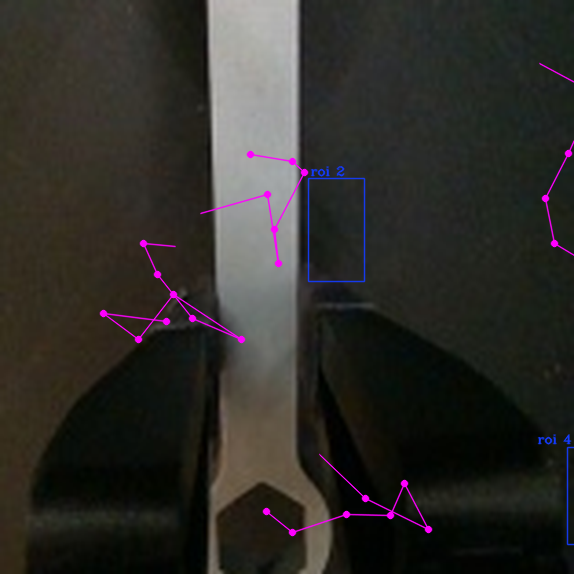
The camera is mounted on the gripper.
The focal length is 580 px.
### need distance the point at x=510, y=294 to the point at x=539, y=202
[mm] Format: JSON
{"answer_mm": 18}

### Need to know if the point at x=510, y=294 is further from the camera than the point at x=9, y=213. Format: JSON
{"answer": true}

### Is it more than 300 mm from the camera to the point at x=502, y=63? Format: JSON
{"answer": false}

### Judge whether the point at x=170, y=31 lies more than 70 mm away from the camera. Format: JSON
{"answer": true}

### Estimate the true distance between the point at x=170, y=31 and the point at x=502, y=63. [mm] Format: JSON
{"answer_mm": 78}

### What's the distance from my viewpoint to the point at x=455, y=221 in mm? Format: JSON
{"answer_mm": 143}

